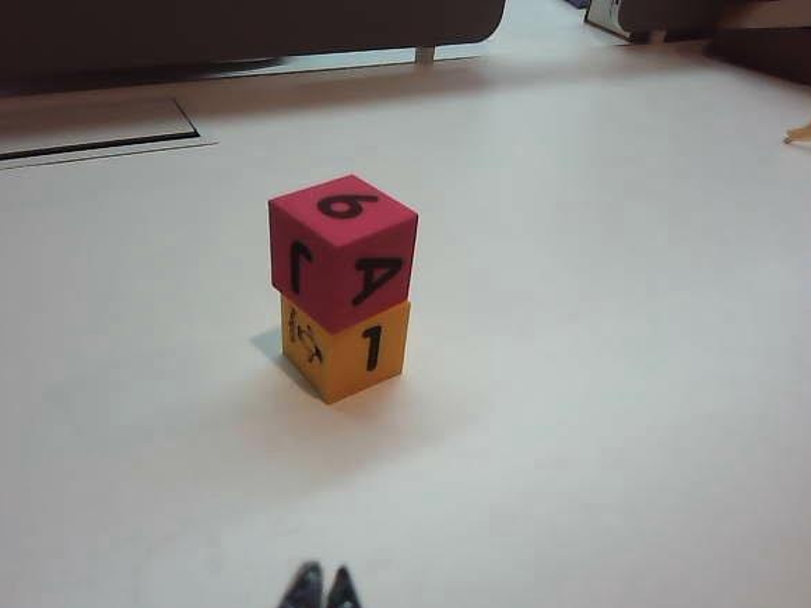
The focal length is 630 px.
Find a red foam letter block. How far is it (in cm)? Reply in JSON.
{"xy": [341, 236], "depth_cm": 27.8}
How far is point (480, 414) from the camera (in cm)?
34.1
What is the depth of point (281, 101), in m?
0.662
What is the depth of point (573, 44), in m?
0.920
